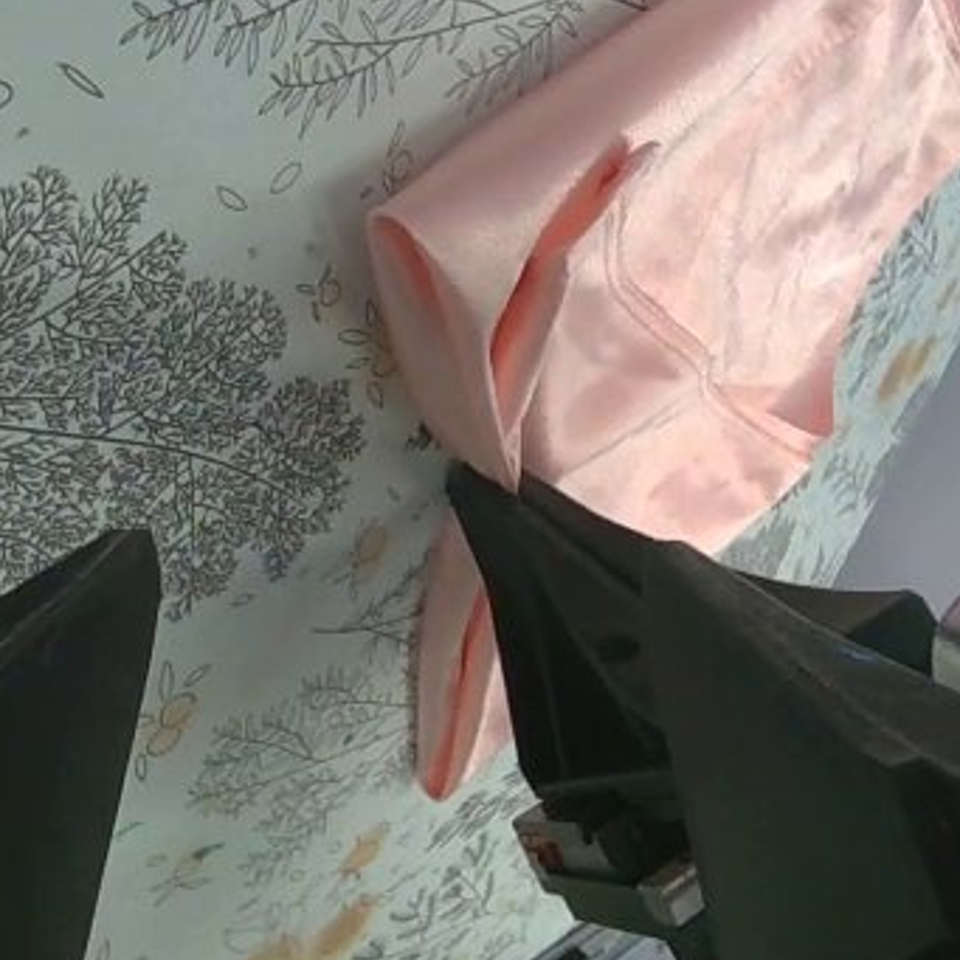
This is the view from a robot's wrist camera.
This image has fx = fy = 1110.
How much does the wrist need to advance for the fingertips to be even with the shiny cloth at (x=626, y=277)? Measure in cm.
The approach-axis offset between the TCP and the shiny cloth at (x=626, y=277) is 13.8 cm.

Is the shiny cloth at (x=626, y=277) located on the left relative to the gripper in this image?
No

